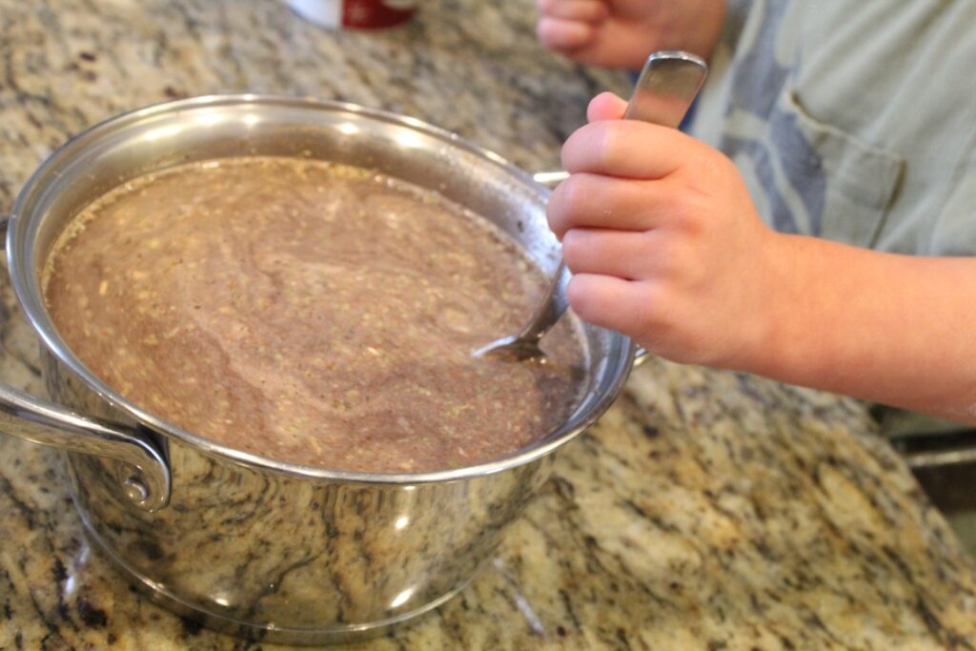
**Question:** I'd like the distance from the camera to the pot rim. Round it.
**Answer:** Approx. 0.49 m

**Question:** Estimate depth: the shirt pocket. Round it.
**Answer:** Approx. 0.80 m

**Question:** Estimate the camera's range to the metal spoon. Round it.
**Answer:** Approx. 0.55 m

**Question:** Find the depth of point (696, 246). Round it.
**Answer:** Approx. 0.57 m

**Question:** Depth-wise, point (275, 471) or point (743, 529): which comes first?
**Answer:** Point (275, 471)

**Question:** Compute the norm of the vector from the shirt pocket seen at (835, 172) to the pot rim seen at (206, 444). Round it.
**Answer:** Approx. 0.43 m

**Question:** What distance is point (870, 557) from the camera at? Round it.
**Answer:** Approx. 0.68 m

